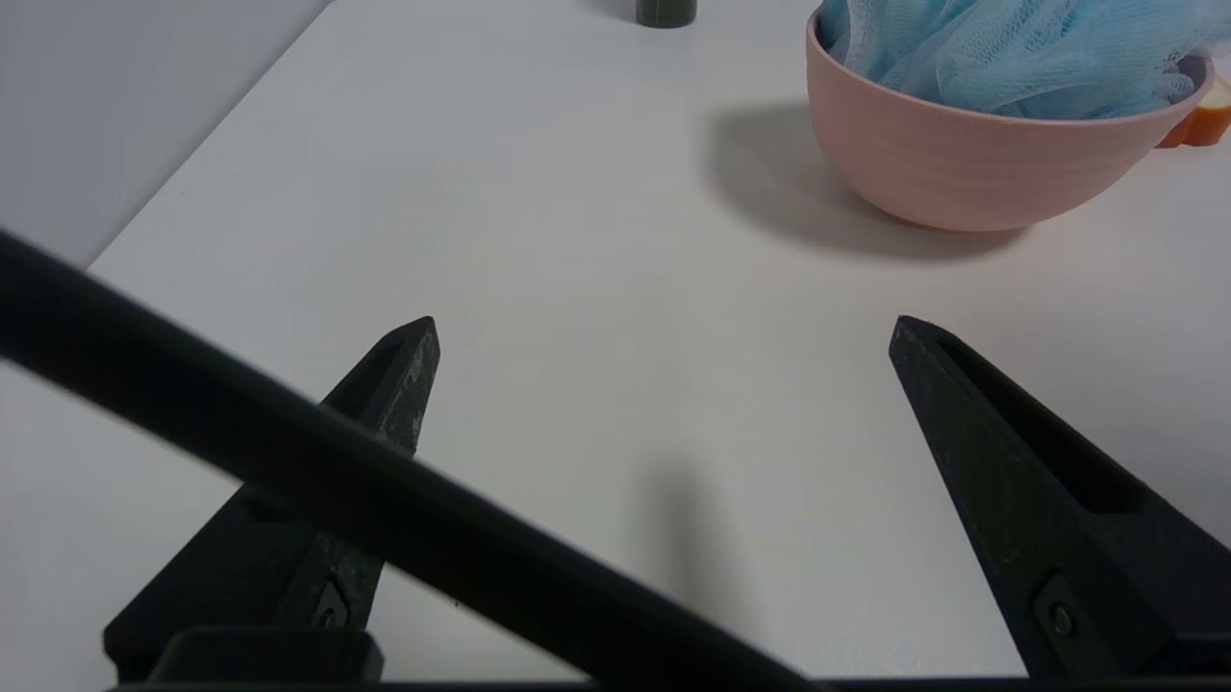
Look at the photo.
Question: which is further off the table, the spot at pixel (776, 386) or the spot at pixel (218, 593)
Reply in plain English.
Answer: It's the spot at pixel (218, 593).

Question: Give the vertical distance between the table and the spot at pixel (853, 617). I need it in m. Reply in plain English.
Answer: Its height is 0.000 metres.

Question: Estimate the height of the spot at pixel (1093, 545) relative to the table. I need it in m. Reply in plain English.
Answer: It's 0.105 metres up.

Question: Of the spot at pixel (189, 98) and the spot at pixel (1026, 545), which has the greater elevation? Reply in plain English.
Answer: The spot at pixel (1026, 545) is higher.

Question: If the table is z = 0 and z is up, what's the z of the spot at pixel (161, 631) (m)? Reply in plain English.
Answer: It's 0.113 metres up.

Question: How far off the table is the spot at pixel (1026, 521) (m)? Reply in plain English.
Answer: Its height is 0.096 metres.

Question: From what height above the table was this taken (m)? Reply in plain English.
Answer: It's 0.174 metres up.

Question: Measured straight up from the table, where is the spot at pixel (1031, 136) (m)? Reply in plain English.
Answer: It's 0.069 metres up.

